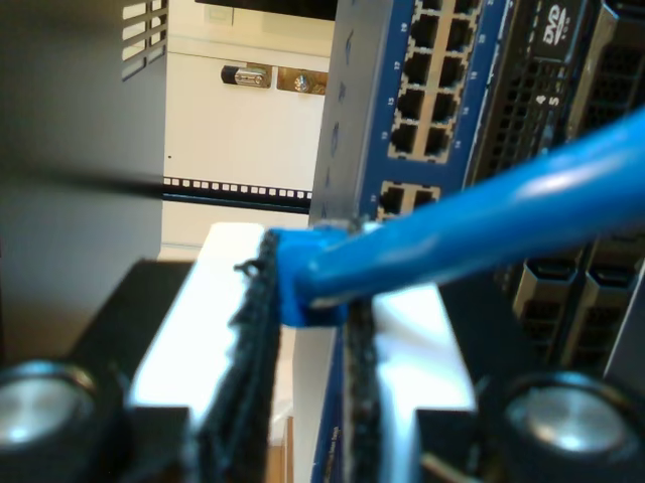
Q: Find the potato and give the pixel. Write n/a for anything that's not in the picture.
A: n/a
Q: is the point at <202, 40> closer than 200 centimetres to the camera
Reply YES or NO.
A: NO
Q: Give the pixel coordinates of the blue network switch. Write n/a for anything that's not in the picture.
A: <433, 91>
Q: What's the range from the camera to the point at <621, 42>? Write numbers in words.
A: Twenty-five centimetres
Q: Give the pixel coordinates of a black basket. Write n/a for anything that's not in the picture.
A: n/a
